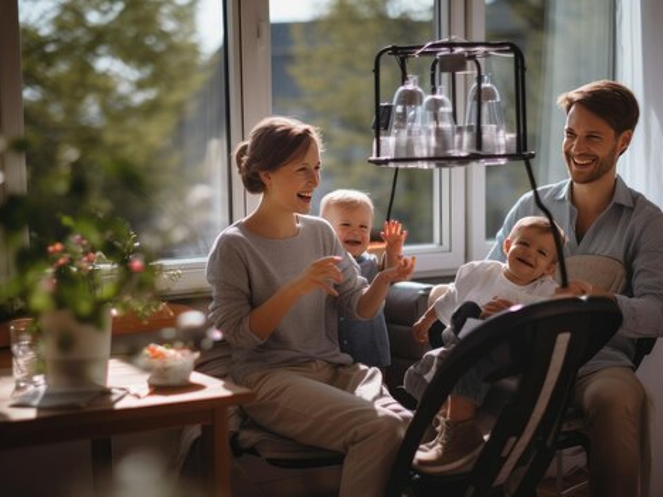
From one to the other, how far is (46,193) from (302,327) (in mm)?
1027

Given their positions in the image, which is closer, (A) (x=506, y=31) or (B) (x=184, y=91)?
(B) (x=184, y=91)

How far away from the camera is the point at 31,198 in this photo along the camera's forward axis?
60.3 inches

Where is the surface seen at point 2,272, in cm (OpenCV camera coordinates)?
(-90, 7, 269)

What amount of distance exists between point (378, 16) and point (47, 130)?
4.02 feet

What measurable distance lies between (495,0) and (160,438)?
1968 millimetres

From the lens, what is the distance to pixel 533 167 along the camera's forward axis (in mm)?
3700

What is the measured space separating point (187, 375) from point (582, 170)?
4.44 ft

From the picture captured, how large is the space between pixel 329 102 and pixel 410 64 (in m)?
0.41

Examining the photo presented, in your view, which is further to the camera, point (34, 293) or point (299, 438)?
point (299, 438)

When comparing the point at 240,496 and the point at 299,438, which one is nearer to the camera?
the point at 299,438

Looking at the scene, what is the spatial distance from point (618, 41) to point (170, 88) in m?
1.69

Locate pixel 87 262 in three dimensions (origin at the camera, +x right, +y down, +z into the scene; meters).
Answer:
(-0.49, 0.03, 1.95)

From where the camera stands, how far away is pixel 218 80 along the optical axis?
10.1 feet

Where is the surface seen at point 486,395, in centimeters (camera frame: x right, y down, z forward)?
(33, 32, 208)

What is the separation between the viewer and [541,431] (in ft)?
6.91

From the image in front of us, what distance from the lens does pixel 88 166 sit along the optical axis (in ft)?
7.91

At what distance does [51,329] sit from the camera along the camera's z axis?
1.93 metres

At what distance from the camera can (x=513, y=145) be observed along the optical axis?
2.29 metres

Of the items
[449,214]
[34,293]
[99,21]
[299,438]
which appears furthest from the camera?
[449,214]

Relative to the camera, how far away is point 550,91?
365 centimetres

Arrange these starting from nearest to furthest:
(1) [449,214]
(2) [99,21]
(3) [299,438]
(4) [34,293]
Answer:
(4) [34,293] < (3) [299,438] < (2) [99,21] < (1) [449,214]

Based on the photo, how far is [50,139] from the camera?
2.79 metres
